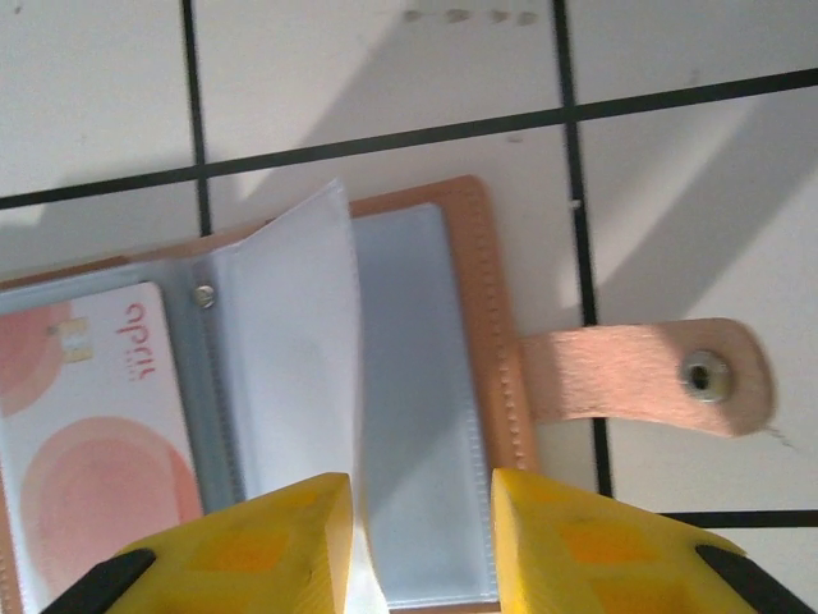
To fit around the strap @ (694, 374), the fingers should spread 2.2 cm.
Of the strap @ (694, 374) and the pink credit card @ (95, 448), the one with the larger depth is the pink credit card.
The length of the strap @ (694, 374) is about 5.6 cm.
